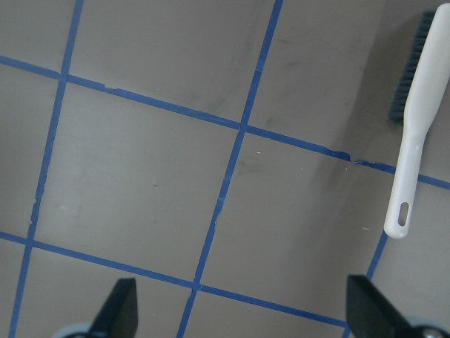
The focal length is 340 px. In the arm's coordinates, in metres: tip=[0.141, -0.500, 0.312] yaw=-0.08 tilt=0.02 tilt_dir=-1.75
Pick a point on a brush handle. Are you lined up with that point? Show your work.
Brush handle: at (432, 72)
Where the gripper would land: (224, 175)
Gap right in the image ≈ 0.241 m
Gap up in the image ≈ 0.129 m
Image right, in the arm's axes = (cos(yaw), sin(yaw)) = (cos(-0.08), sin(-0.08)) = (0.997, -0.080)
Image up, in the arm's axes = (-sin(yaw), cos(yaw)) = (0.080, 0.997)
Move = gap right × image right + gap up × image up = 0.241 × (0.997, -0.080) + 0.129 × (0.080, 0.997) = (0.251, 0.109) m
New position = tip + move = (0.141, -0.500) + (0.251, 0.109) = (0.392, -0.391) m
Length of the move = √(0.251² + 0.109²) = 0.274 m
Lined up (within 0.02 m)? 0.274 ≥ 0.02, so no
